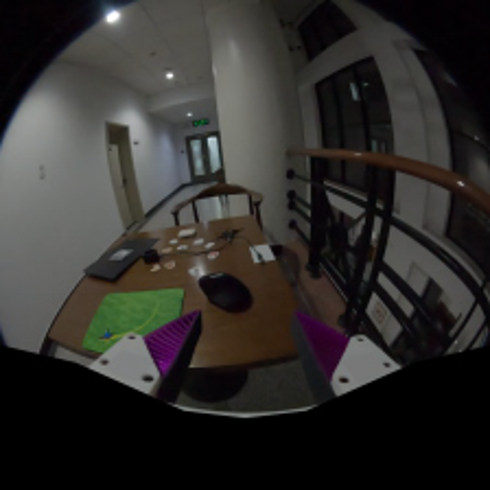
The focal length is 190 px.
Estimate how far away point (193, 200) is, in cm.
145.7
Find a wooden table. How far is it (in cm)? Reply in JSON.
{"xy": [246, 329], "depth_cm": 33.2}
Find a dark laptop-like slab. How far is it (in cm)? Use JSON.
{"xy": [110, 263], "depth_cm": 58.0}
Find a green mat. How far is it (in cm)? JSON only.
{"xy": [132, 320], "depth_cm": 35.2}
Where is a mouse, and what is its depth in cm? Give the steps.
Pixel: (226, 289)
Endpoints: (204, 293), (250, 293)
Size in the image = 250 - 204 = 46 px
Physical size: about 9.6 cm
Distance = focal length * physical size / size in the image = 190 * 9.6 / 46 = 39.7 cm
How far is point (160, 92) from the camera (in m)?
3.208
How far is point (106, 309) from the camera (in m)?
0.377
